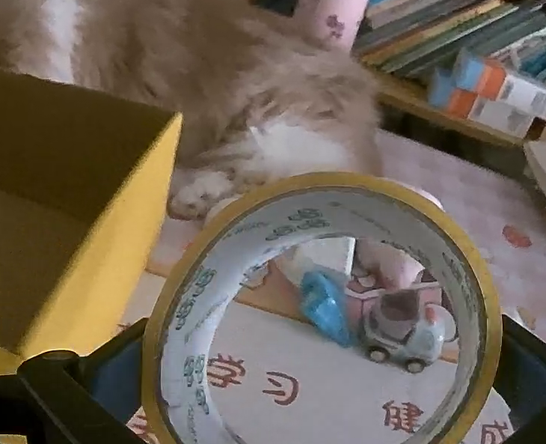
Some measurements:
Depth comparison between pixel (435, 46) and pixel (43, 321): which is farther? Pixel (435, 46).
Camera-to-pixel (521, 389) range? 10.5 cm.
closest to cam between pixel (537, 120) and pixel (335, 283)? Pixel (335, 283).
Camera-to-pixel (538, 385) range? 9.8 cm.
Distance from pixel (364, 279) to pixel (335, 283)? 6.9 cm.
